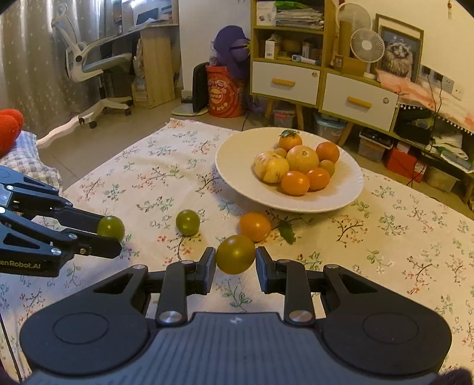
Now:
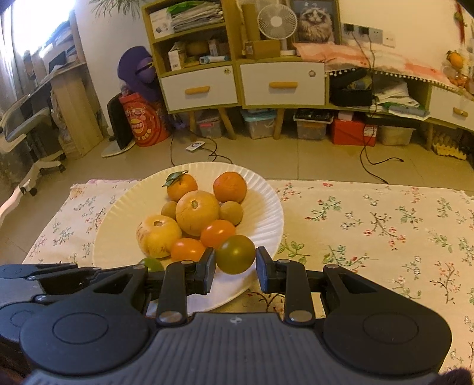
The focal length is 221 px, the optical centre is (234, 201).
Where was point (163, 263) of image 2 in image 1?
[269, 186]
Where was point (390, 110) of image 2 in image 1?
[442, 154]
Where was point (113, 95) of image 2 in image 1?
[201, 62]
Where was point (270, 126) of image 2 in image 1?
[337, 134]
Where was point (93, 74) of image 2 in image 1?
[183, 37]
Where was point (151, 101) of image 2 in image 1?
[236, 78]
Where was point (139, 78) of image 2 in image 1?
[232, 54]
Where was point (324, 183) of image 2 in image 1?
[384, 178]
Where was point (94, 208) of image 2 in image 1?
[197, 139]
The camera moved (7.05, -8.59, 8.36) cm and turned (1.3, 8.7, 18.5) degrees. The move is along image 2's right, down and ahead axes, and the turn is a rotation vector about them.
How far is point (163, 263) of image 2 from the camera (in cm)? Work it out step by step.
Same point in image 1: (269, 186)
Lens distortion: too large to triangulate
Depth by eye ~ 22.0 cm
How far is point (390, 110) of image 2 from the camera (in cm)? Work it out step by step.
Same point in image 1: (442, 154)
Lens distortion: too large to triangulate
Depth by eye ~ 72.2 cm
